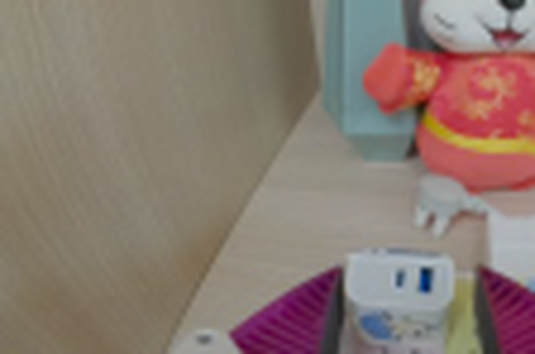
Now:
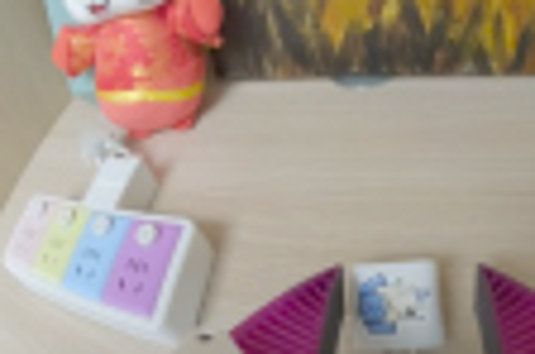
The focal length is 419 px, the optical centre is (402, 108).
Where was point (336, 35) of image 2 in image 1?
out of view
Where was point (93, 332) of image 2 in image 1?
out of view
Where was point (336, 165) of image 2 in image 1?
out of view
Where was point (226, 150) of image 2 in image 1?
out of view
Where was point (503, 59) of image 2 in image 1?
out of view
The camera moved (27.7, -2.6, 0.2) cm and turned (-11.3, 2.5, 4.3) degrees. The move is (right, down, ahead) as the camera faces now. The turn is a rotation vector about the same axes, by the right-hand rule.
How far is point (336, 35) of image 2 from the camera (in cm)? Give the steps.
Match in image 1: out of view, so can't triangulate
Estimated depth: about 33.5 cm
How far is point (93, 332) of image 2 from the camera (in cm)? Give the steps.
Match in image 1: out of view, so can't triangulate
Estimated depth: about 18.5 cm
